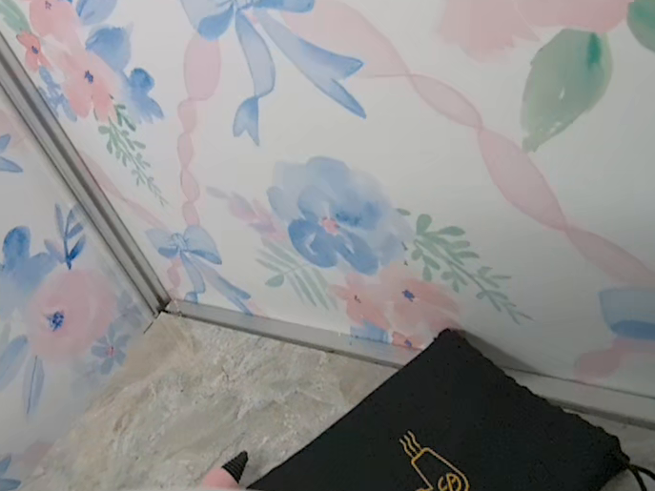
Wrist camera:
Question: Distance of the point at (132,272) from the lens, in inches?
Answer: 37.8in

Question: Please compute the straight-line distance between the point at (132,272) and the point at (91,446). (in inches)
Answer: 10.7in

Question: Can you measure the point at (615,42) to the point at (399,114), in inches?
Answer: 5.8in

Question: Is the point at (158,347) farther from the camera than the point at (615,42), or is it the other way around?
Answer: The point at (158,347)

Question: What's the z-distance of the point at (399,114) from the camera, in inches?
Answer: 19.3in

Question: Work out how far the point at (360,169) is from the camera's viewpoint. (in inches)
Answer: 21.6in

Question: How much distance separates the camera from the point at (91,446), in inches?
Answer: 30.8in

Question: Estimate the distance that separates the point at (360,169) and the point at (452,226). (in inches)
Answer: 3.3in

